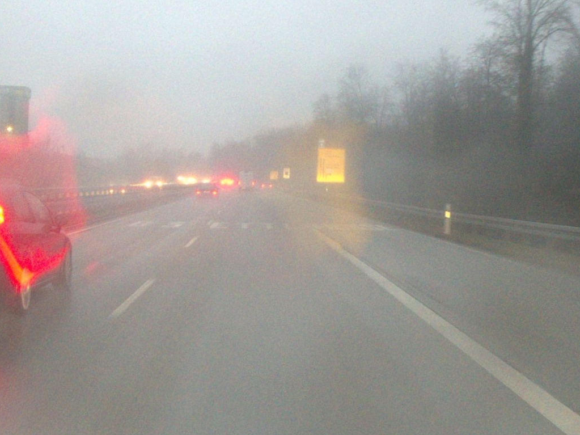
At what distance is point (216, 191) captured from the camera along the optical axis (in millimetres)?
68764

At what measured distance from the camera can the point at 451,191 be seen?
29.9 meters

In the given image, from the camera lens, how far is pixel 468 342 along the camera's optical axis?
879 centimetres

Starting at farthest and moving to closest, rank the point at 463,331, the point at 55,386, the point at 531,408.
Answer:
the point at 463,331 → the point at 55,386 → the point at 531,408

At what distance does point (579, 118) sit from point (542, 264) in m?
32.0

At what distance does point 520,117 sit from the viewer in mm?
62322

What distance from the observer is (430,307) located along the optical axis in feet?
37.8

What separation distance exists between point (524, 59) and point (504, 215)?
2571 centimetres

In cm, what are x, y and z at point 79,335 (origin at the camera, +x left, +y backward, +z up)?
(210, -916, -112)

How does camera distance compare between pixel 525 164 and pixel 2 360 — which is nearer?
pixel 2 360

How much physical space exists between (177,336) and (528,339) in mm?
3514

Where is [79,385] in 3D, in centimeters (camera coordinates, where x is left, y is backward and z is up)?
(160, -697, -121)

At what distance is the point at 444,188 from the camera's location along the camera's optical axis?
98.8 ft

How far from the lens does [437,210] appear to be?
30.0m

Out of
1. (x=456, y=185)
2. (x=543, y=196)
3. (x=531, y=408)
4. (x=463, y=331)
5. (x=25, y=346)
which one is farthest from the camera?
(x=543, y=196)

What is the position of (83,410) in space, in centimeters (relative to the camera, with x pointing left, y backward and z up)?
(141, -629, -125)

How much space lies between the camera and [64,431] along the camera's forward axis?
18.8ft

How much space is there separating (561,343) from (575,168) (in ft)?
108

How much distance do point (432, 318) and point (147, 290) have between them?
4462mm

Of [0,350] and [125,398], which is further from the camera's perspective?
[0,350]

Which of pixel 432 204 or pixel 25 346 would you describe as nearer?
pixel 25 346

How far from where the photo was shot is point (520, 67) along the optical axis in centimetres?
6219

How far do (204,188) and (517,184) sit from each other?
107ft
